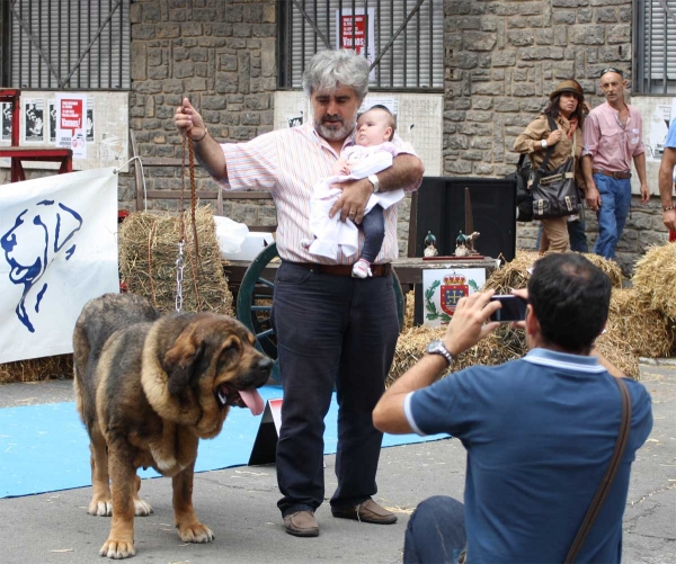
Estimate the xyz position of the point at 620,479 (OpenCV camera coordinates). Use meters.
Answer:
(0.71, 0.49, 3.02)

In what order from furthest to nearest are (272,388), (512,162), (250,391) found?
(512,162), (272,388), (250,391)

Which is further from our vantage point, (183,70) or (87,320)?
(183,70)

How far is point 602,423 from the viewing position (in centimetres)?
296

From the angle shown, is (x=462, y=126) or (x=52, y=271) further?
(x=462, y=126)

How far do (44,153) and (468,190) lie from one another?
142 inches

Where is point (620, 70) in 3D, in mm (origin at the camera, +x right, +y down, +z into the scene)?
(3178, -2385, 13586)

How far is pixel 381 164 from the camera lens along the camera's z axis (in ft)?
17.4

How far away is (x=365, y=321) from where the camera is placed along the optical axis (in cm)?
538

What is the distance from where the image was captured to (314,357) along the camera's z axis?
5.31m

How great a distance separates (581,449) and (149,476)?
385 cm

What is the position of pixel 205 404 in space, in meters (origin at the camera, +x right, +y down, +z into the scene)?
(-0.52, 0.49, 4.78)

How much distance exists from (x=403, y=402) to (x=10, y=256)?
20.6 feet

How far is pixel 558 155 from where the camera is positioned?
39.3 feet

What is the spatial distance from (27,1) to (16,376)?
1101 centimetres

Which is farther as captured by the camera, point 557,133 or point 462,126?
point 462,126

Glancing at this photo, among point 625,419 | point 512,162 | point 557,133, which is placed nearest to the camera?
point 625,419

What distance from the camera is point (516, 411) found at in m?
2.96

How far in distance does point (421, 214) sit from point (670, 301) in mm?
2228

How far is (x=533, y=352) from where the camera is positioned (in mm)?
3047

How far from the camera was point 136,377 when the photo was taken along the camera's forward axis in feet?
16.1

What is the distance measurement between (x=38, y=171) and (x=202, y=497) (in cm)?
1316

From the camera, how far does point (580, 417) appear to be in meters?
2.95
